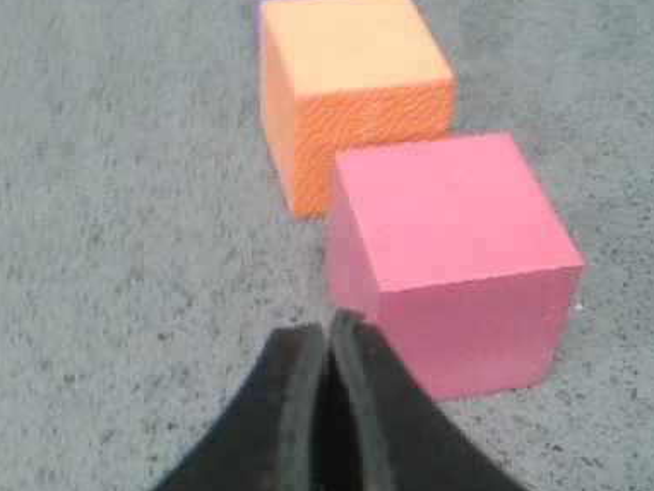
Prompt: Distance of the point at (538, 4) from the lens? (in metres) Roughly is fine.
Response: 0.44 m.

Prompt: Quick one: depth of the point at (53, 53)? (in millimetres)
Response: 395 mm.

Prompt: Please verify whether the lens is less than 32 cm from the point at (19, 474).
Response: Yes.

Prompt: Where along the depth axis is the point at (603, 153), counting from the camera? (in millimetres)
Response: 358 mm.

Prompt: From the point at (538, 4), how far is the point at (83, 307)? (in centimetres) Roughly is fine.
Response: 29 cm.

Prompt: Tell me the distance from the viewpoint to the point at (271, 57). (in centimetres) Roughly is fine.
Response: 32 cm.

